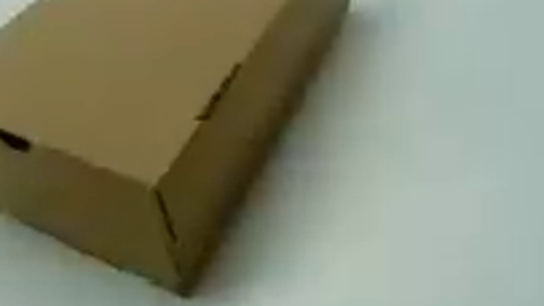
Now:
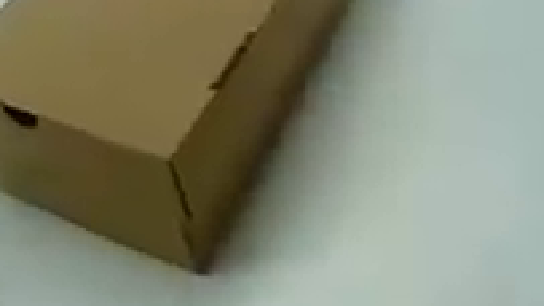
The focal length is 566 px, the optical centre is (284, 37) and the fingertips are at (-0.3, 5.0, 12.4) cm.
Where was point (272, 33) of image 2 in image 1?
[259, 63]
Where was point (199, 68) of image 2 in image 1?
[187, 97]
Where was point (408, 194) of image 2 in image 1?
[391, 220]
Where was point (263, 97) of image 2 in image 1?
[250, 126]
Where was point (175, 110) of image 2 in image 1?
[162, 138]
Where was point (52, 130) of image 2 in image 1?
[44, 154]
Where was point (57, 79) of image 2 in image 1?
[50, 104]
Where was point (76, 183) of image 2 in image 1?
[66, 206]
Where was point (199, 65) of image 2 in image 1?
[187, 95]
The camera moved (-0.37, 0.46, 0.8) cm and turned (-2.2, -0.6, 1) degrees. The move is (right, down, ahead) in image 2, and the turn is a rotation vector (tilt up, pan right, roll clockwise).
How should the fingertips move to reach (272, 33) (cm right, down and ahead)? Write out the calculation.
Match in image 1: (259, 63)
Lens distortion: too large to triangulate
Estimated depth ~ 28.2 cm
Right of the camera = (x - centre x) * depth / focal length = (272 - 284) * 28.2 / 566 = -0.6 cm
Down from the camera = (y - centre y) * depth / focal length = (33 - 37) * 28.2 / 566 = -0.2 cm
From the fingertips = (right, down, depth) - fingertips = (-0.6, -0.2, 28.2) - (-0.3, 5.0, 12.4) = (-0.3, -5.2, 15.8) cm
Between the fingers? no
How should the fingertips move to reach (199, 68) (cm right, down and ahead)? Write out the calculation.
Match in image 1: (187, 97)
Lens distortion: small
With the camera's turn undone = (187, 97) rotated by (2.2, 0.6, -1) degrees = (194, 77)
Disparity in y = 77 - 68 = 9 px, too small to triangulate
Estimated depth ~ 24.3 cm
Right of the camera = (x - centre x) * depth / focal length = (199 - 284) * 24.3 / 566 = -3.6 cm
Down from the camera = (y - centre y) * depth / focal length = (68 - 37) * 24.3 / 566 = 1.3 cm
From the fingertips = (right, down, depth) - fingertips = (-3.6, 1.3, 24.3) - (-0.3, 5.0, 12.4) = (-3.3, -3.7, 11.9) cm
Between the fingers? no
